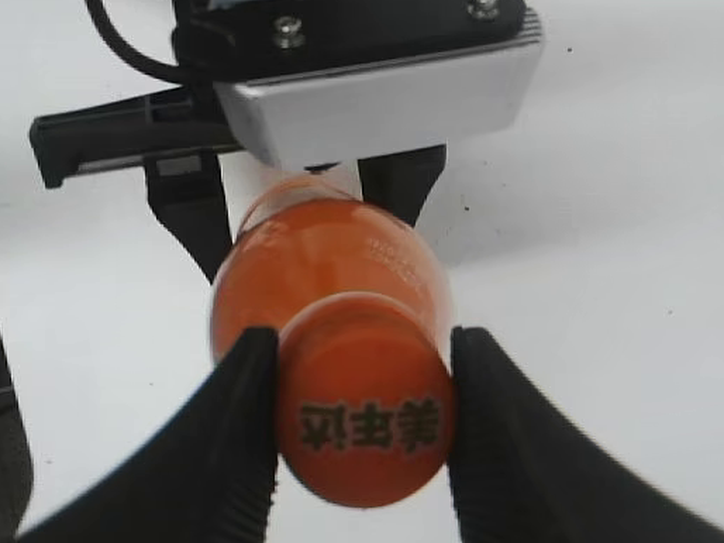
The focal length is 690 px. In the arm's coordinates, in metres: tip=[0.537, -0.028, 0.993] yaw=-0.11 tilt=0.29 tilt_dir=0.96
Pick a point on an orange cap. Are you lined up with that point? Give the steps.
Orange cap: at (364, 418)
Spot straight below the gripper: (367, 380)
Gap right in the picture ≈ -0.002 m
Gap up in the picture ≈ -0.003 m
Picture right, in the arm's axes = (cos(yaw), sin(yaw)) = (cos(-0.11), sin(-0.11)) = (0.994, -0.110)
Picture up, in the arm's axes = (-sin(yaw), cos(yaw)) = (0.110, 0.994)
Move = gap right × picture right + gap up × picture up = -0.002 × (0.994, -0.110) + (-0.003) × (0.110, 0.994) = (-0.002, -0.003) m
Goal = tip + move = (0.537, -0.028) + (-0.002, -0.003) = (0.535, -0.031) m
Distance to move = √((-0.002)² + (-0.003)²) = 0.004 m
Lined up (within 0.02 m)? 0.004 < 0.02, so yes
